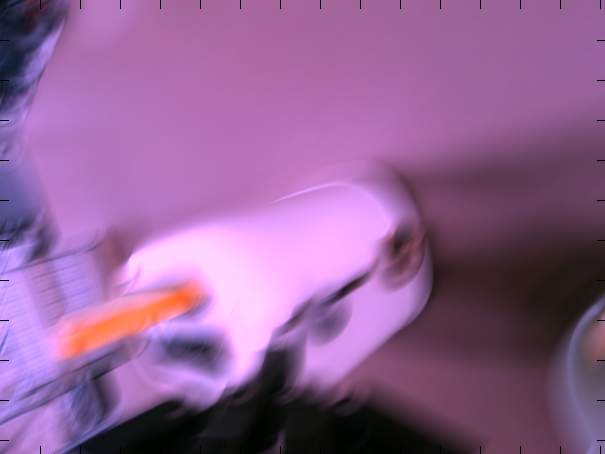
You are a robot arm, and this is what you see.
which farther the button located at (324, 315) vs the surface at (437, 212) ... surface at (437, 212)
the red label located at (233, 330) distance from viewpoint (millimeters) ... 196
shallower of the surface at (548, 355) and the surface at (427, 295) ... surface at (548, 355)
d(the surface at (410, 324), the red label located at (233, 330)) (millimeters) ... 181
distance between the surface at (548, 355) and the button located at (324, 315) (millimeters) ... 173
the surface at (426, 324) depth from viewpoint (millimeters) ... 305
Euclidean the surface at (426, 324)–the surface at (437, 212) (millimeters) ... 99
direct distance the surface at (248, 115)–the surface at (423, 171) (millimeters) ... 205
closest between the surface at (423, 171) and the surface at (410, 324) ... surface at (423, 171)
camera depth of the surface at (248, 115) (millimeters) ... 388
